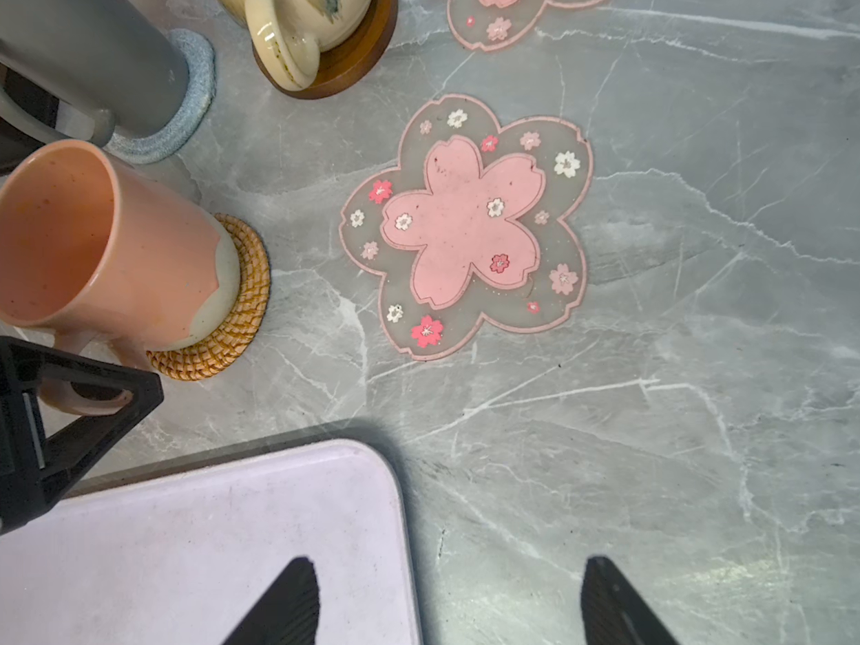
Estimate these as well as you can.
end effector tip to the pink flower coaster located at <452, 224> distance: 20.7 centimeters
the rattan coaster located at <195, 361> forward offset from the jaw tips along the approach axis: 19.3 centimeters
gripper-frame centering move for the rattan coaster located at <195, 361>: left 16.6 centimeters, then down 6.9 centimeters
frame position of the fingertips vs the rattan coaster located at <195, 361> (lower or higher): lower
